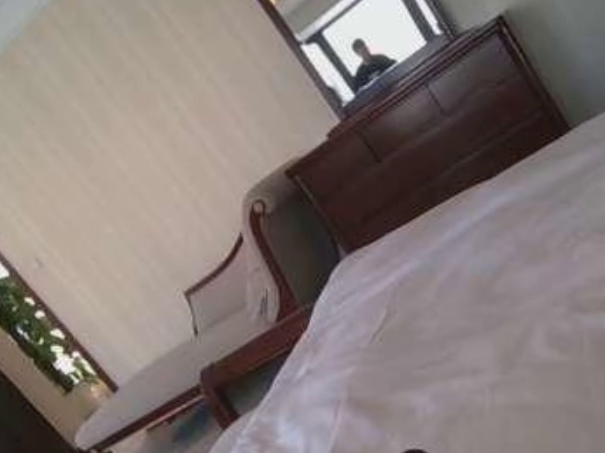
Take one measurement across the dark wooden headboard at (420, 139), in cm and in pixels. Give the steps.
Physical size ≈ 110.0 cm
Edges: (316, 203), (532, 72)
Size in pixels = √((532 - 316)² + (203 - 72)²) = 253 px
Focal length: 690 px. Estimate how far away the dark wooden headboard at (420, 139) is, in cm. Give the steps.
Distance from the camera = focal length × physical size / size in pixels = 690 × 110.0 / 253 = 300.0 cm
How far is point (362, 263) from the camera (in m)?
1.524
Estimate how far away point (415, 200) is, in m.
3.066
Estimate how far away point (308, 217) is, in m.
3.370
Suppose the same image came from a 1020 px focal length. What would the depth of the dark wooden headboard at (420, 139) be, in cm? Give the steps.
Distance from the camera = focal length × physical size / size in pixels = 1020 × 110.0 / 253 = 443.5 cm
